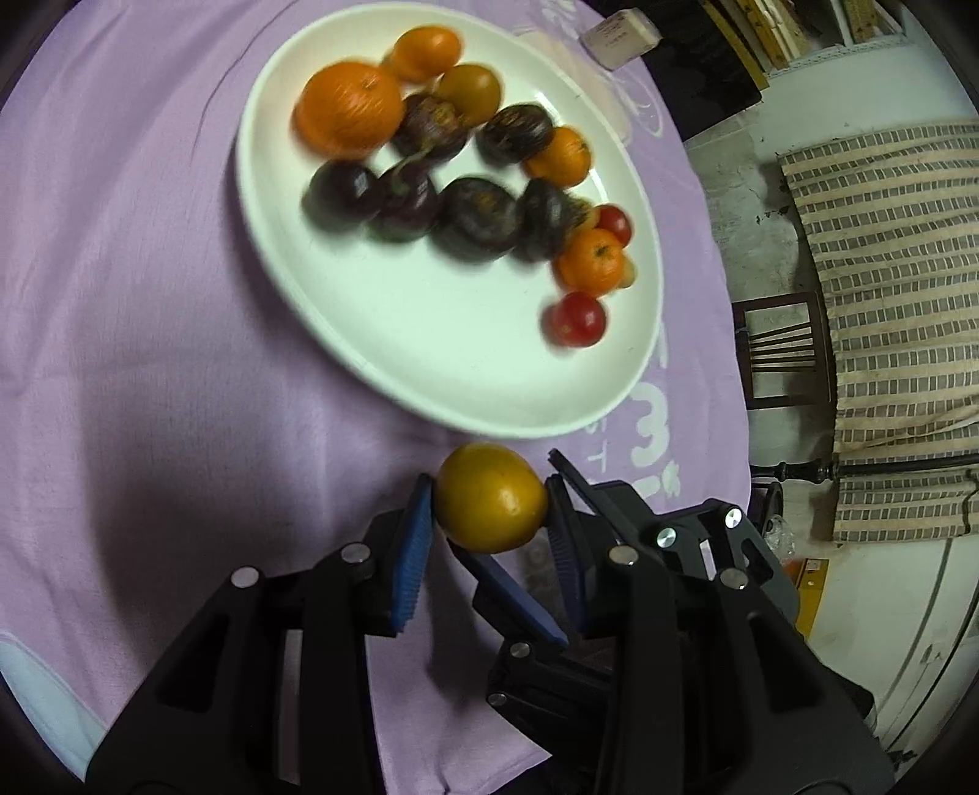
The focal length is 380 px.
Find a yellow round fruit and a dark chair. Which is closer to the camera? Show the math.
Yellow round fruit: at (489, 501), depth ≈ 11.0 cm
Dark chair: at (782, 348), depth ≈ 93.4 cm
Depths: 11.0 < 93.4
Answer: yellow round fruit
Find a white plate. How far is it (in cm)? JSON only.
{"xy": [428, 342], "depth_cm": 15.1}
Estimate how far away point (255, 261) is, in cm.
11.5
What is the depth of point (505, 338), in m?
0.178
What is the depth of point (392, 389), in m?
0.111
